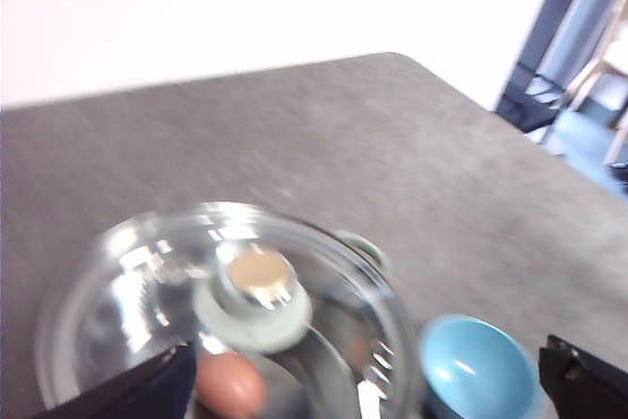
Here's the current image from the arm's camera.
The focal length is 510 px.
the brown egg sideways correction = Left by 10.2 centimetres
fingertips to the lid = 20.1 centimetres
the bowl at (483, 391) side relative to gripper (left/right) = Right
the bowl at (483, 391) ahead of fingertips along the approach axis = 31.6 centimetres
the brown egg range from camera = 37.3 centimetres
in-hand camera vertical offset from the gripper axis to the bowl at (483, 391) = Down by 23.8 centimetres
